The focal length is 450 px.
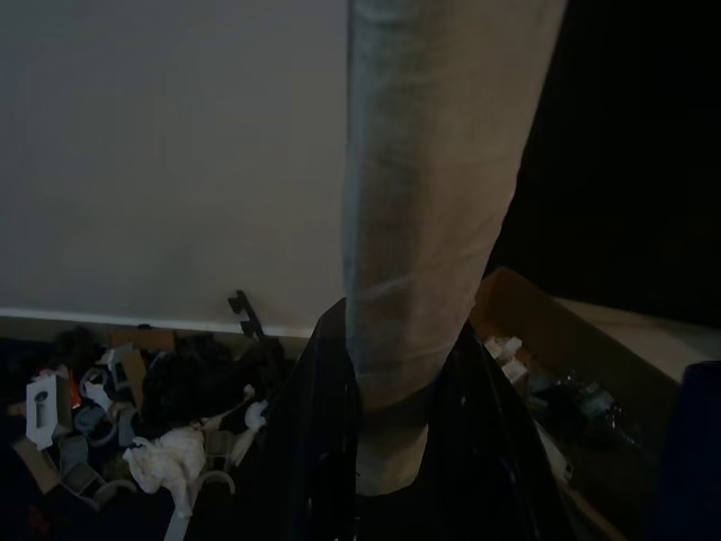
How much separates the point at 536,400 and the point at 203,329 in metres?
0.427

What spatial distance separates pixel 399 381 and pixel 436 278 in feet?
0.066

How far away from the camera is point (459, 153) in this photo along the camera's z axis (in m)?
0.055

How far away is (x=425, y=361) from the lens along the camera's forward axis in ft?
0.229

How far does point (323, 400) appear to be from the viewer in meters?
0.065

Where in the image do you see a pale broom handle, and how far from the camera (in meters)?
[434, 227], 0.058 meters

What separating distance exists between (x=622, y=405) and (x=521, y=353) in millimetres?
128

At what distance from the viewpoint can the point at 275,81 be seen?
37.5 centimetres

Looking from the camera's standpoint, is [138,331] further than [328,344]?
Yes

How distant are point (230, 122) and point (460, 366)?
388 millimetres

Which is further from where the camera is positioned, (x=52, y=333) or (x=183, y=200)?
(x=52, y=333)

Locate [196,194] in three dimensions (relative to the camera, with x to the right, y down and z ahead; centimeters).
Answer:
(-16.6, -7.7, 46.0)

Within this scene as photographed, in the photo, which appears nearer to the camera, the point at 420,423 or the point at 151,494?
the point at 420,423

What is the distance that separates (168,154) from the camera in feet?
1.413

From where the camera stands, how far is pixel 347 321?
68mm

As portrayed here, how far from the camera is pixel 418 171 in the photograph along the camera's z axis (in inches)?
2.18

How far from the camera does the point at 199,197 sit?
1.515ft

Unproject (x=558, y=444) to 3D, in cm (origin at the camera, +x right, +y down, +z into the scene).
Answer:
(22.3, 19.7, 50.7)
